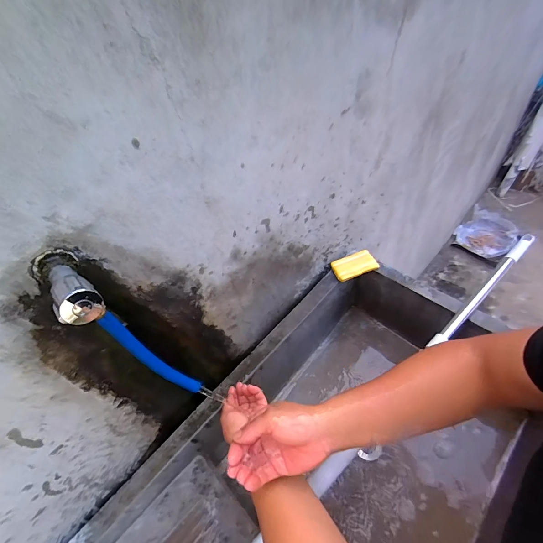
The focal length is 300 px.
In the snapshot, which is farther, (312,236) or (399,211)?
(399,211)

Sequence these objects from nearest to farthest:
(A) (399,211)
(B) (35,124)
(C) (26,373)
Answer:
(B) (35,124), (C) (26,373), (A) (399,211)

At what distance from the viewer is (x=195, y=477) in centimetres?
55.3

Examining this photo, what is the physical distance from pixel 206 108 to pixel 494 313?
1.530 meters

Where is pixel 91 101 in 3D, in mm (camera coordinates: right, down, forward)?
(-154, -145, 253)

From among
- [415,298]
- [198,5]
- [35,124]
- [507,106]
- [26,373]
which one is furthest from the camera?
[507,106]

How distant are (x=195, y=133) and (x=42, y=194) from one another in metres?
0.163

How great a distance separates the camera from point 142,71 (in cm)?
27.1

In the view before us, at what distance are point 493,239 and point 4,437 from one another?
1.874 m

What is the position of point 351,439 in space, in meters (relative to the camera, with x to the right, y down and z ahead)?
(0.092, 0.194, 0.343)

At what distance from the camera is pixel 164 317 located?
42.8 centimetres

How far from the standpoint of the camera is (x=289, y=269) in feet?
2.034

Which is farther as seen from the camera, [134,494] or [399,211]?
[399,211]

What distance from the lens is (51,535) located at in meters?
0.461

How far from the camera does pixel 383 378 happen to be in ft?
1.225

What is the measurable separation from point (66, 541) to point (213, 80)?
71.4cm

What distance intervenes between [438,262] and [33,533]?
1.693 m

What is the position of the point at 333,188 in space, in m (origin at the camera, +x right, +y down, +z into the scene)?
(0.124, -0.166, 0.594)

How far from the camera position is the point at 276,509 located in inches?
13.35

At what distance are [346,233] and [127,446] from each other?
618 millimetres

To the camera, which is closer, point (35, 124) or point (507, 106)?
point (35, 124)

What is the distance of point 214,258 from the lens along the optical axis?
0.447 metres

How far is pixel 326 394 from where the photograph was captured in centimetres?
73.7
